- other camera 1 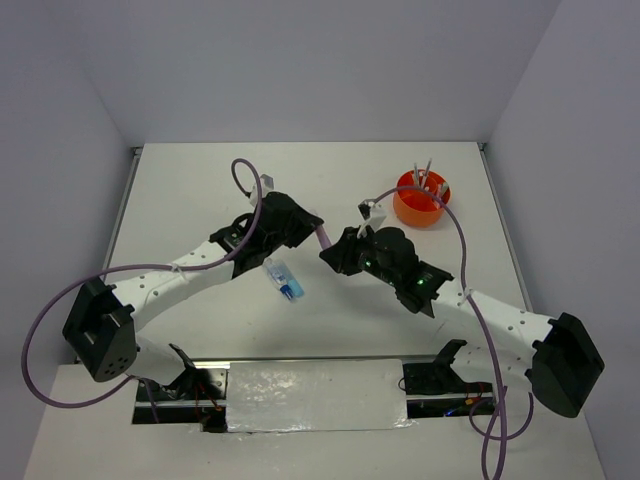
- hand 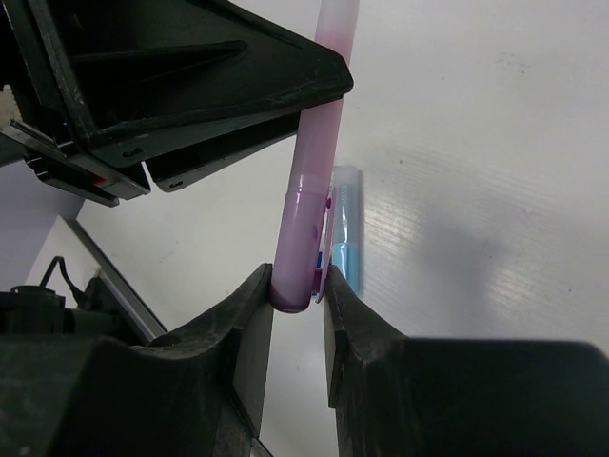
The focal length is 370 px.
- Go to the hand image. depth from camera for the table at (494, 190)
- Roughly 10.9 inches from the viewpoint.
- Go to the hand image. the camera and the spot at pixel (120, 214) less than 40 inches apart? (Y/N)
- Y
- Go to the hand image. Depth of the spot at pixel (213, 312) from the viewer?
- It's 3.7 inches away.
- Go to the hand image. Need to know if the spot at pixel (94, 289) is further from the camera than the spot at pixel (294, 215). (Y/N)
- Y
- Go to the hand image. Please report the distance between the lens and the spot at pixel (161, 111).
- Somewhere near 4.3 inches.
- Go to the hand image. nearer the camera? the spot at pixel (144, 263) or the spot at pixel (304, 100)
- The spot at pixel (304, 100), it seems.
